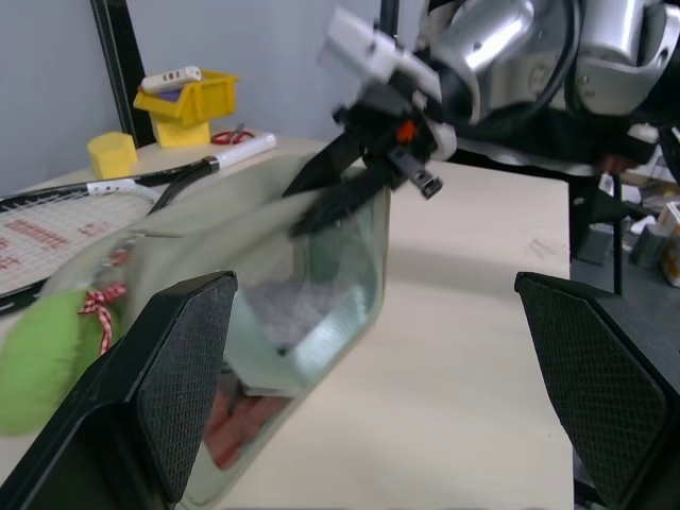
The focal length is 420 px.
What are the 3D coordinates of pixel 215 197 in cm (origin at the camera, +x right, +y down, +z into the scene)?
(-8.2, -4.1, 27.3)

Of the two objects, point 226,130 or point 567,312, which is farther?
point 226,130

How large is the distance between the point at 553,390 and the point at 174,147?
84.0 centimetres

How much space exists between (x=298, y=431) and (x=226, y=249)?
15.6 cm

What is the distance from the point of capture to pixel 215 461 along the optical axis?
0.247 metres

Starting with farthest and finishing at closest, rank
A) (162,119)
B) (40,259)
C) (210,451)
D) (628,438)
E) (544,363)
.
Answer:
(162,119)
(40,259)
(210,451)
(544,363)
(628,438)

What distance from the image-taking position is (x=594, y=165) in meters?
0.837

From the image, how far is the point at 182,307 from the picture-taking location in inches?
2.88

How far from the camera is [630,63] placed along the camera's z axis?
0.266 m

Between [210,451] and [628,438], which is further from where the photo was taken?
[210,451]

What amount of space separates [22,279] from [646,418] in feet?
1.700

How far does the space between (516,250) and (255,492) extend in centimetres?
41.7

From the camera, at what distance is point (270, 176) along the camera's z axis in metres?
0.309

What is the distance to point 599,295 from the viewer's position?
0.245 ft

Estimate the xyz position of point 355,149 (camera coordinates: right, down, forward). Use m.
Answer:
(0.009, -0.070, 0.265)

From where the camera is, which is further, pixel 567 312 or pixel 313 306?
pixel 313 306

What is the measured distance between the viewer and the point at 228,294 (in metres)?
0.099

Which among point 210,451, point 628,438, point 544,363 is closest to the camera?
point 628,438

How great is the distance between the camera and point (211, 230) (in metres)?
0.218

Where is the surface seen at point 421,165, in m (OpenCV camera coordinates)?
(0.050, -0.059, 0.261)

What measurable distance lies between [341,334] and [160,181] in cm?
47.1

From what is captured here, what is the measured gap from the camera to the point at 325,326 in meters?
0.297

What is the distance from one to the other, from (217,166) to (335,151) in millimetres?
488
